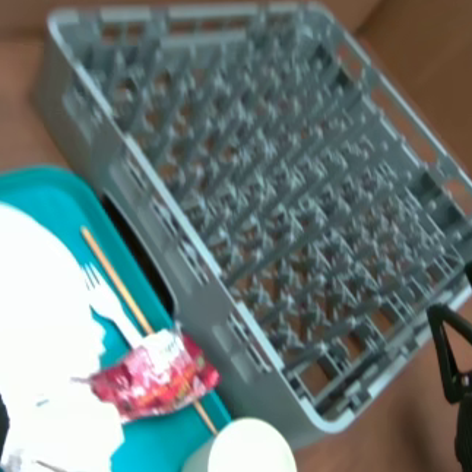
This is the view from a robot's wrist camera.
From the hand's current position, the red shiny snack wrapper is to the left.
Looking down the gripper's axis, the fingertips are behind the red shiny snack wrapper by 10 inches.
